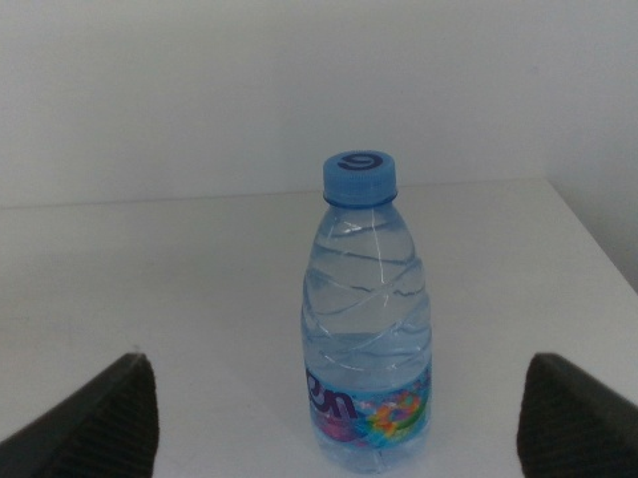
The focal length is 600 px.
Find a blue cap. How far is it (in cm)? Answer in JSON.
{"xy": [358, 170], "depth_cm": 24.8}
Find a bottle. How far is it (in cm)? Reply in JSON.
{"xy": [367, 306], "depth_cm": 26.6}
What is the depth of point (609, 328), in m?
0.415
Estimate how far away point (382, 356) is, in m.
0.275
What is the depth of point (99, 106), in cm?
61.3
